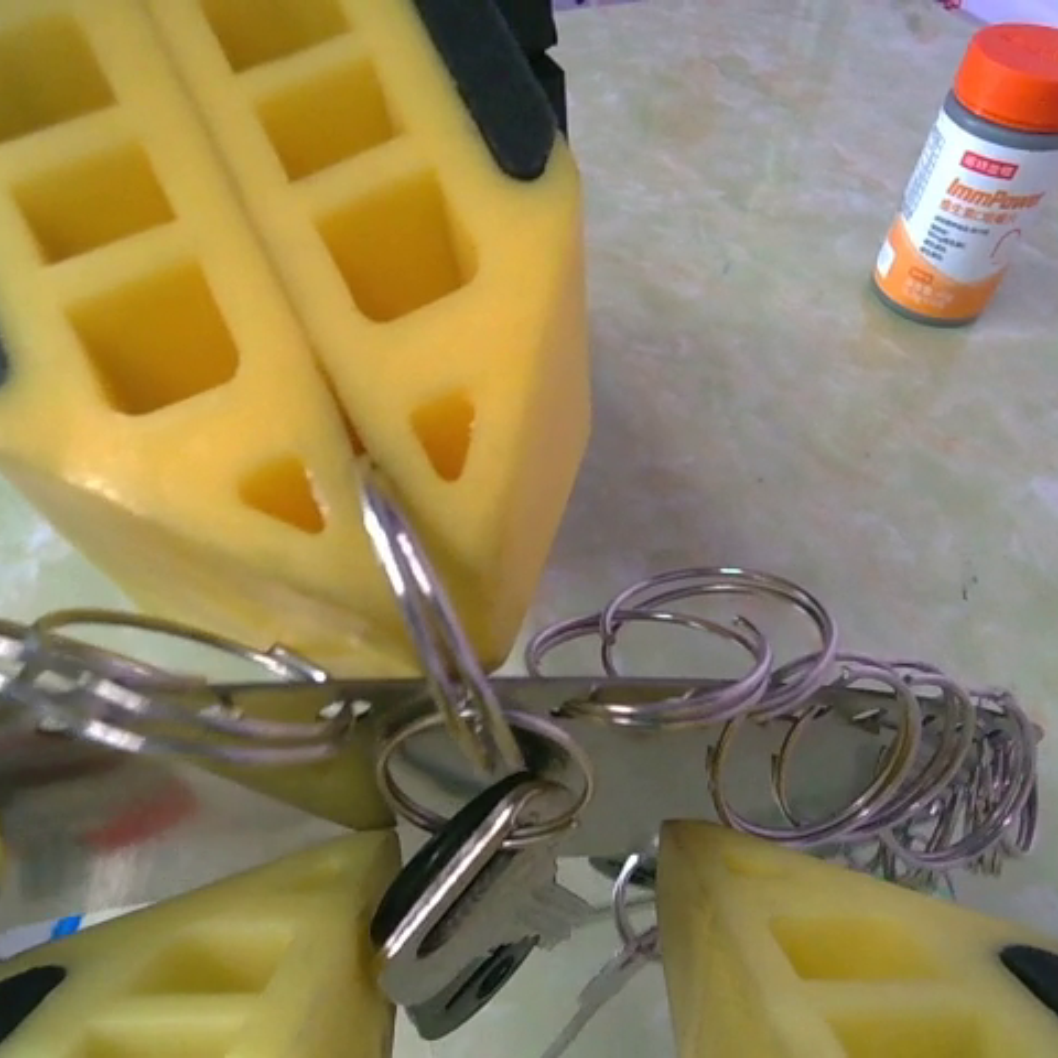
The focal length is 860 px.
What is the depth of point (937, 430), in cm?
34.3
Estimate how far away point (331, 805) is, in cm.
9.1
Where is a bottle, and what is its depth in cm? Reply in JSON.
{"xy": [1030, 82], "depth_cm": 30.5}
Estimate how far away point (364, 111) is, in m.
0.07
